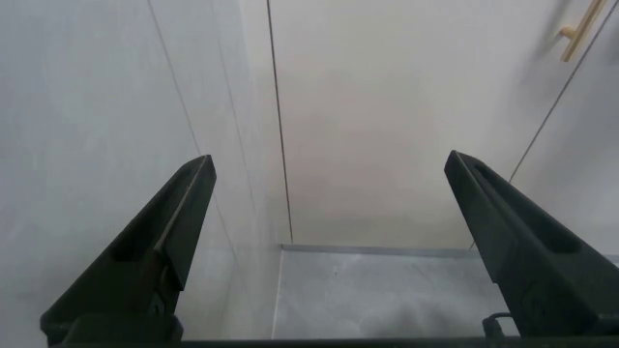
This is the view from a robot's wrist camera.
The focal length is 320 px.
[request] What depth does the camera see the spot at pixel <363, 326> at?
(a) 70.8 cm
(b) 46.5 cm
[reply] (a)
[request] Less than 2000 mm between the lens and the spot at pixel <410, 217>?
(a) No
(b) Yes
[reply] (b)
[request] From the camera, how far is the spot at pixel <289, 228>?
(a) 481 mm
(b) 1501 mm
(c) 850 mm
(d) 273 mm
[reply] (c)
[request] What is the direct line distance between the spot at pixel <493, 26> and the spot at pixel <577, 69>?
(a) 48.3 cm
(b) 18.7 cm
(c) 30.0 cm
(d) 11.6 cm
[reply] (b)
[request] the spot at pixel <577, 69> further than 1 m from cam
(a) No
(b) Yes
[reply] (a)
